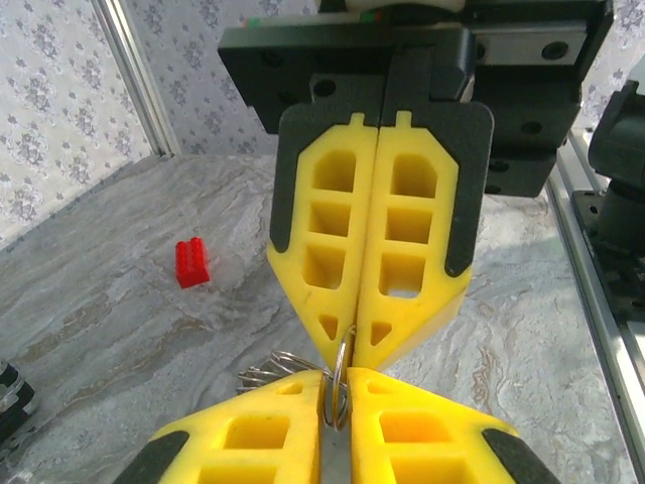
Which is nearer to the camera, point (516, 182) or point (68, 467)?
point (516, 182)

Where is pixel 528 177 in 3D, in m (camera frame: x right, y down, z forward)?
(0.069, -0.022, 0.134)

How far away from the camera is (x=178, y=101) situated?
0.794 m

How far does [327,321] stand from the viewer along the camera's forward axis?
0.326 feet

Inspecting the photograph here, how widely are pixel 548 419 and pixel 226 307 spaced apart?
0.290m

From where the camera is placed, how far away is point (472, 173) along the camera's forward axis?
9.1 centimetres

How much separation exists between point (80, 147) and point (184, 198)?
23.9 centimetres

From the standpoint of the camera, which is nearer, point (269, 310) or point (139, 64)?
point (269, 310)

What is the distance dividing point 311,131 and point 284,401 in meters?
0.064

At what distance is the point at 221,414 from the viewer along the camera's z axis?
70 mm

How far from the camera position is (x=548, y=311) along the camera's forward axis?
13.32 inches

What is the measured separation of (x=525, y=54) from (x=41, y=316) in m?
0.503

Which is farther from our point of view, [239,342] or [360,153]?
[239,342]

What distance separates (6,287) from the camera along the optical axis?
479 mm

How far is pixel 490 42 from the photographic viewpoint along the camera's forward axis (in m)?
0.105

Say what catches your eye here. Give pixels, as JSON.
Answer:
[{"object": "keyring", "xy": [341, 372]}]

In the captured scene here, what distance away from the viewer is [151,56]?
75.2 cm

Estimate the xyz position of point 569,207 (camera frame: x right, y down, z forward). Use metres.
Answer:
(0.281, -0.041, 0.455)
